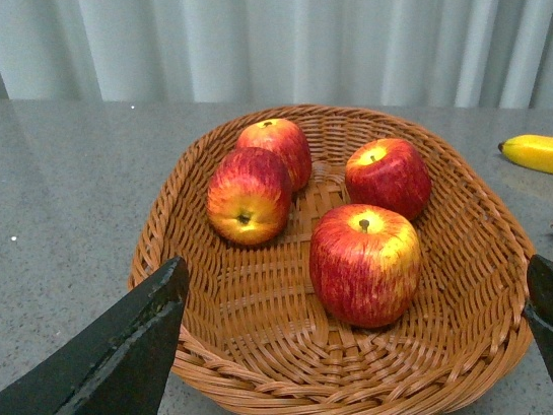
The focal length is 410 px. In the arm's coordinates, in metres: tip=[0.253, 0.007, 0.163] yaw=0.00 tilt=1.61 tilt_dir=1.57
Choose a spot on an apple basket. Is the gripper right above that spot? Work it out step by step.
Apple basket: at (174, 222)
Where the gripper would land: below the picture
Error right in the picture ≈ -0.101 m
Error up in the picture ≈ 0.147 m
Picture right, in the arm's axes = (cos(yaw), sin(yaw)) = (cos(0.00), sin(0.00)) = (1.000, 0.000)
Picture up, in the arm's axes = (-sin(yaw), cos(yaw)) = (0.000, 1.000)
Move = error right × picture right + error up × picture up = -0.101 × (1.000, 0.000) + 0.147 × (0.000, 1.000) = (-0.101, 0.147) m
New position = tip + move = (0.253, 0.007) + (-0.101, 0.147) = (0.152, 0.154) m
Distance to move = √((-0.101)² + 0.147²) = 0.178 m
Lined up (within 0.02 m)? 0.178 ≥ 0.02, so no
